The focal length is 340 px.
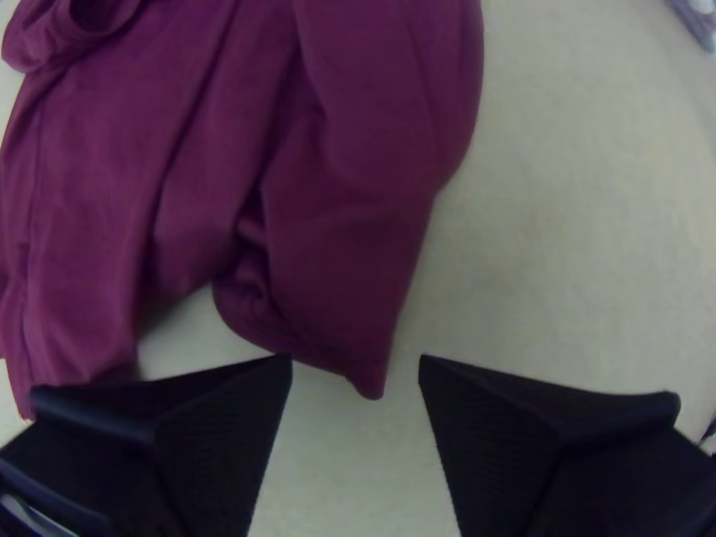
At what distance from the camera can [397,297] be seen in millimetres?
137

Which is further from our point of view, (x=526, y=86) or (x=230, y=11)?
(x=526, y=86)

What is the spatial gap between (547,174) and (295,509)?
0.22 m

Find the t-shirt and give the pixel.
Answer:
(353, 298)

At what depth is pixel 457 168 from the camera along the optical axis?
15.5cm

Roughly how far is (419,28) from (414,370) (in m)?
0.17

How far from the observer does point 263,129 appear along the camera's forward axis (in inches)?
5.20

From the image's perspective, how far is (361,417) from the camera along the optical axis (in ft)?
0.48

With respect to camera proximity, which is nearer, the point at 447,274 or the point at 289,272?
the point at 289,272

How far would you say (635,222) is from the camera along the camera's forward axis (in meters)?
0.17

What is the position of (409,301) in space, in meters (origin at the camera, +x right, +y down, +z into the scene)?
(0.023, 0.015, 0.151)

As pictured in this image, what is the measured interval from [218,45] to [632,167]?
264mm

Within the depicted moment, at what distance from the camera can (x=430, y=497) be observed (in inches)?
5.86

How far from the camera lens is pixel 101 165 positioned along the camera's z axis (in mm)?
129

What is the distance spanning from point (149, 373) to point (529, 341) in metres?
0.19

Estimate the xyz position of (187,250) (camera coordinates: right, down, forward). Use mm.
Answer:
(-67, -7, 122)

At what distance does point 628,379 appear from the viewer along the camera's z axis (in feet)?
0.55
